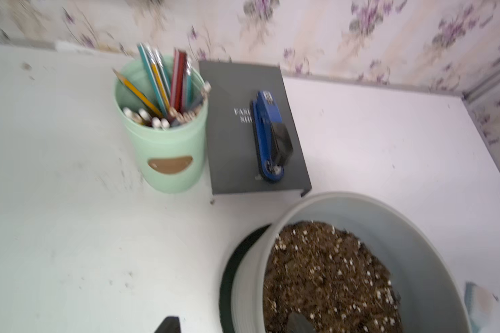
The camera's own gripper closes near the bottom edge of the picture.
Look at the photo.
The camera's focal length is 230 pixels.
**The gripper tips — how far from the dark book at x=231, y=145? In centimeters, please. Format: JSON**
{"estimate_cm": 31.8}

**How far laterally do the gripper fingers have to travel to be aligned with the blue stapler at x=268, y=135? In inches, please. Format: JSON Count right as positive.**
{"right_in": 2.0}

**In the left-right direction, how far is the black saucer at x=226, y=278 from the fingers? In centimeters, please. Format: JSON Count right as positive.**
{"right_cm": -1.5}

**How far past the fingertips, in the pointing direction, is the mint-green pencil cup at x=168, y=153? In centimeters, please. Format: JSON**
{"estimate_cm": 20.7}

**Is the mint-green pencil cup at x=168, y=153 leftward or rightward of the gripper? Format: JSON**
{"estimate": "left"}

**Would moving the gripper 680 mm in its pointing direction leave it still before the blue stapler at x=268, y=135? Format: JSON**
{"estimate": false}

